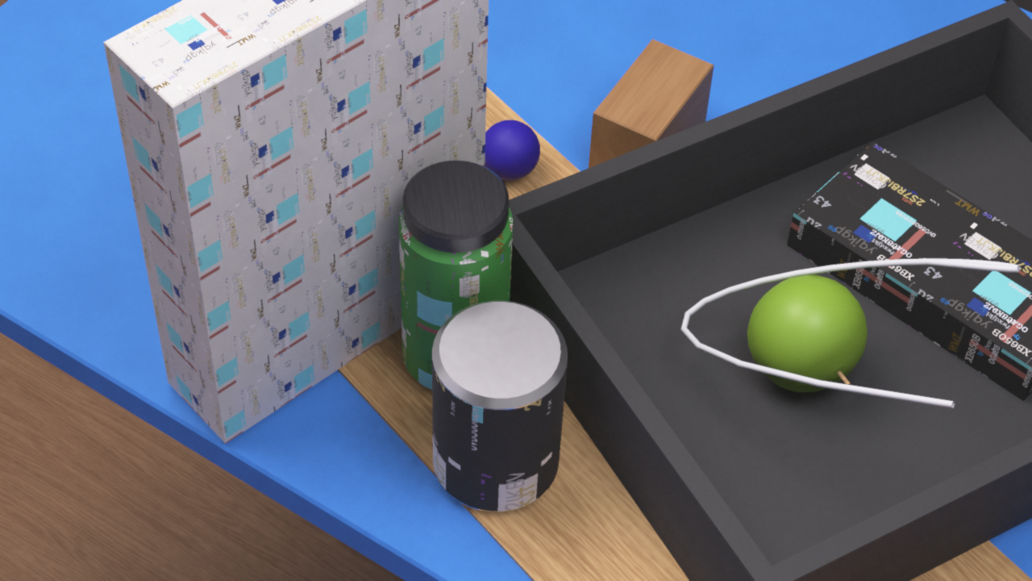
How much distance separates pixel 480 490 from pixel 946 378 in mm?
303

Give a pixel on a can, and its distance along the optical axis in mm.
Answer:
[497, 404], 1016 mm

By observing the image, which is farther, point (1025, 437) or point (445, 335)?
point (1025, 437)

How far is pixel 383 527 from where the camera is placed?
3.593ft

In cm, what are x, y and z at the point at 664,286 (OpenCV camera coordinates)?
(9.4, -0.2, 120.6)

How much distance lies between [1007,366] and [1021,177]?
18.0cm

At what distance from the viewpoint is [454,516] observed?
1.101 m

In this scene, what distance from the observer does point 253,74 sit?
3.056ft

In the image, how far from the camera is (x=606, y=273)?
3.975 ft

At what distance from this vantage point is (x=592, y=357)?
1.082 meters

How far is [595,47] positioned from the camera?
1.349m

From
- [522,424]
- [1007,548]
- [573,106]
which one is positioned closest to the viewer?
[522,424]

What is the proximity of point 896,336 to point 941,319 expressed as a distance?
33mm

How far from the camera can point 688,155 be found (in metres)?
1.192

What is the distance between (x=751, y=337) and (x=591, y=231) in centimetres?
13.0

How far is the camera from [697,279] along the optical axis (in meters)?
1.210

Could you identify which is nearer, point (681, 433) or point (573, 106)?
point (681, 433)

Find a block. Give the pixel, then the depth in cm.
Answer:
[651, 102], 122.7 cm

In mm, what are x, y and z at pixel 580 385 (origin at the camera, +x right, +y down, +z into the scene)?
(38, 55, 1116)
